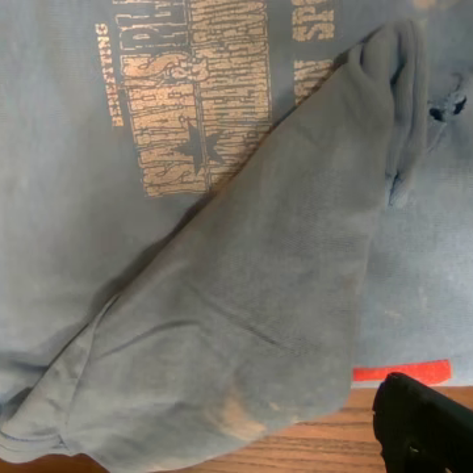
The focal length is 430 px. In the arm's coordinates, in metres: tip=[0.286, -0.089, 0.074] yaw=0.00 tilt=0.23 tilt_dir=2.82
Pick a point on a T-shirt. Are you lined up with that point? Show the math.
T-shirt: at (229, 204)
Where the gripper would land: (214, 264)
Gap right in the picture ≈ 0.003 m
Gap up in the picture ≈ 0.021 m
Picture right, in the arm's axes = (cos(yaw), sin(yaw)) = (cos(0.00), sin(0.00)) = (1.000, 0.000)
Picture up, in the arm's axes = (-sin(yaw), cos(yaw)) = (0.000, 1.000)
Move = gap right × picture right + gap up × picture up = 0.003 × (1.000, 0.000) + 0.021 × (0.000, 1.000) = (0.003, 0.021) m
Target = tip + move = (0.286, -0.089) + (0.003, 0.021) = (0.289, -0.068) m
Distance to move = √(0.003² + 0.021²) = 0.021 m
Lined up (within 0.02 m)? 0.021 ≥ 0.02, so no
